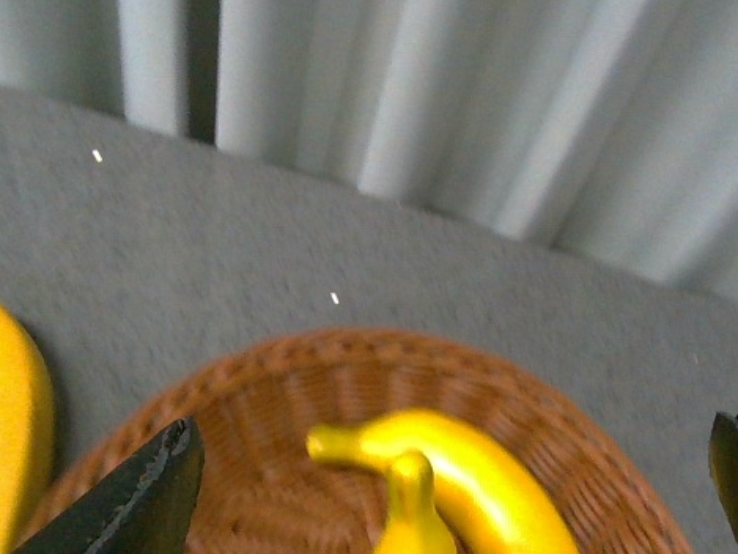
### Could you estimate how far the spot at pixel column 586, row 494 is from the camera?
273 millimeters

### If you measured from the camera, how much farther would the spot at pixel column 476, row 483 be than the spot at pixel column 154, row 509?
185 millimeters

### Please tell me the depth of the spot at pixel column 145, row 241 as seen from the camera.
395 millimeters

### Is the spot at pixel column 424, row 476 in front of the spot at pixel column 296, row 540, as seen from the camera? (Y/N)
Y

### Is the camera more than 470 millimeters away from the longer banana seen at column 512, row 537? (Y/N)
N

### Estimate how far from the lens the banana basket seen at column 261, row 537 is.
269 millimeters

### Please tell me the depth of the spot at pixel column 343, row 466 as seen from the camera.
296 millimeters

